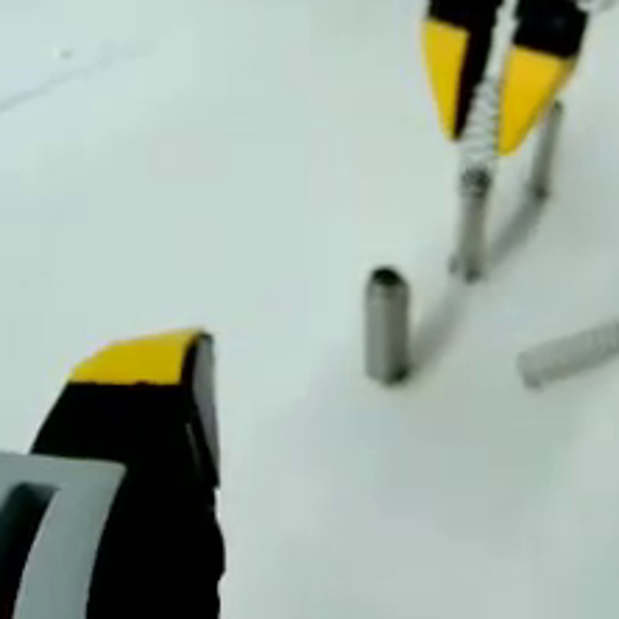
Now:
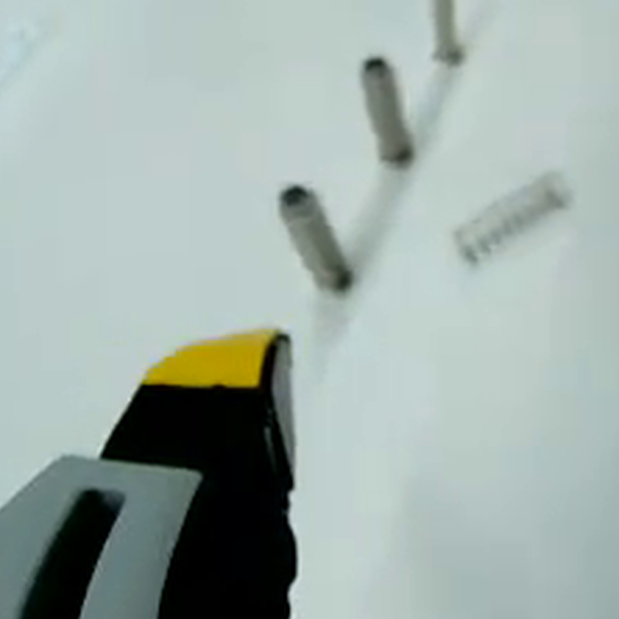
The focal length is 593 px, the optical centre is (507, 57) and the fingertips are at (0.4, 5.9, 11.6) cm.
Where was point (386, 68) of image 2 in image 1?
[485, 183]
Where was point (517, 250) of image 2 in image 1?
[580, 385]
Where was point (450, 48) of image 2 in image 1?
[540, 184]
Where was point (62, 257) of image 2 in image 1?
[96, 261]
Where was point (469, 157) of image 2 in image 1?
[543, 289]
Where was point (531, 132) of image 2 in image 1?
[607, 278]
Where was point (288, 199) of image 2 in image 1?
[377, 279]
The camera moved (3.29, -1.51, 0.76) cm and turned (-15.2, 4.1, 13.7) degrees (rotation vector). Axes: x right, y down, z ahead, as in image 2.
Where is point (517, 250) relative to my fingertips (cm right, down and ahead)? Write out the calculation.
Same point in image 1: (580, 385)
Lens distortion: too large to triangulate
Depth by eye ≈ 23.6 cm
Right of the camera ≈ 0.4 cm
Down from the camera ≈ 8.0 cm
From the fingertips = (right, down, depth) - fingertips = (0.4, 8.0, 23.6) - (0.4, 5.9, 11.6) = (0.0, 2.1, 12.0) cm
Between the fingers? no
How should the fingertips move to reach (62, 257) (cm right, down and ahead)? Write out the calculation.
Same point in image 1: (96, 261)
Lens distortion: too large to triangulate
Depth by eye ≈ 22.3 cm
Right of the camera ≈ -22.4 cm
Down from the camera ≈ 10.1 cm
From the fingertips = (right, down, depth) - fingertips = (-22.4, 10.1, 22.3) - (0.4, 5.9, 11.6) = (-22.8, 4.2, 10.7) cm
Between the fingers? no
